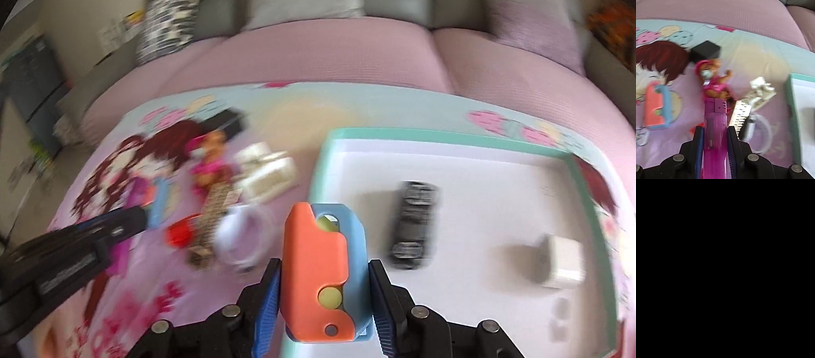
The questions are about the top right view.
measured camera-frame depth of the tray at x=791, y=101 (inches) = 9
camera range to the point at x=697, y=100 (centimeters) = 23
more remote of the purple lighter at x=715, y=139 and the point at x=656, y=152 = point at x=656, y=152
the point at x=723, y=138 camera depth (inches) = 4
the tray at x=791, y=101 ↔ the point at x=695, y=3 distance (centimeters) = 47
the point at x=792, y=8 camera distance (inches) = 28
